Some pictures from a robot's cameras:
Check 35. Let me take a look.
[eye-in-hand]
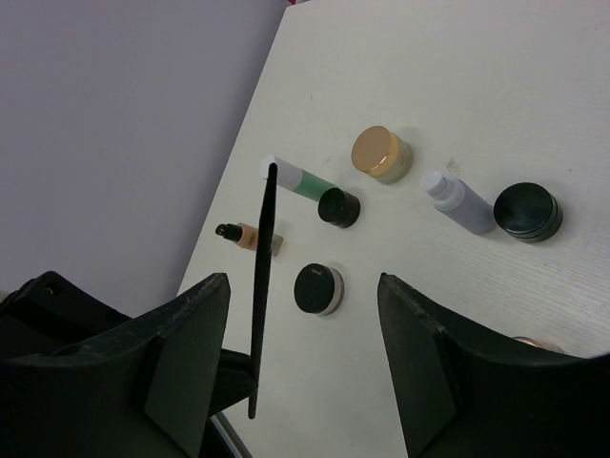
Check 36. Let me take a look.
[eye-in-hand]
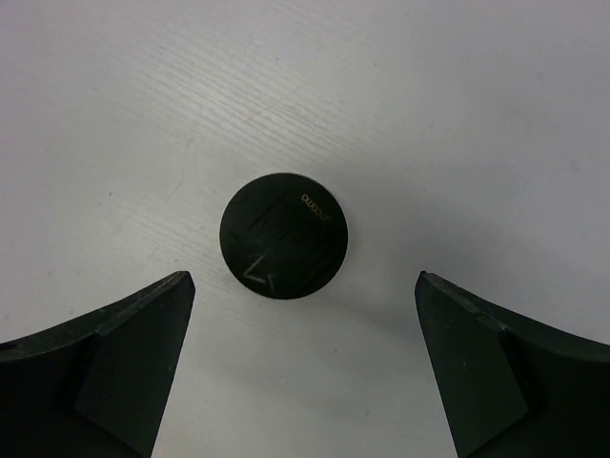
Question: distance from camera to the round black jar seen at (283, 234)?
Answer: about 7.0in

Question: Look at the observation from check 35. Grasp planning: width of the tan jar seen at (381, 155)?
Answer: about 2.8in

